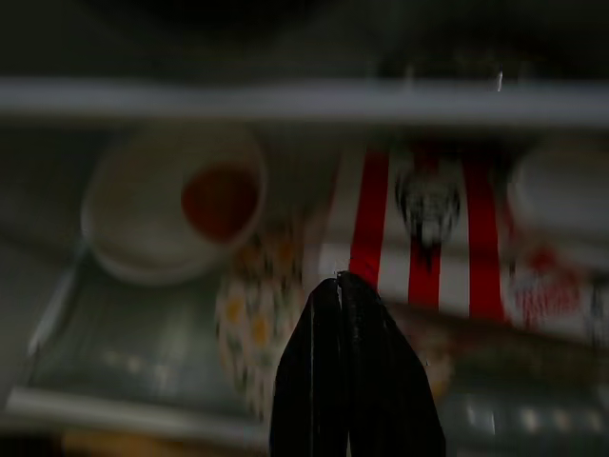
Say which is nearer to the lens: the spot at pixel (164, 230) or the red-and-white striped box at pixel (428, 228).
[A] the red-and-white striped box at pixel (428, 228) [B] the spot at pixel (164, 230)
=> [A]
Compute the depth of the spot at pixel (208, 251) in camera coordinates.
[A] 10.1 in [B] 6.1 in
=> [A]
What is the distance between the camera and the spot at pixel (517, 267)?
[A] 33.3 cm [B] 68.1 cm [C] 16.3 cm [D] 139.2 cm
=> [C]
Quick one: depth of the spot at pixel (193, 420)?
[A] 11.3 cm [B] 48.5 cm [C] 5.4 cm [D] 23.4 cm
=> [D]
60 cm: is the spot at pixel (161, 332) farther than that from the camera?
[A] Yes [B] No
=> [B]
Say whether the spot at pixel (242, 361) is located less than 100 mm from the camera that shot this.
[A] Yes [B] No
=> [B]
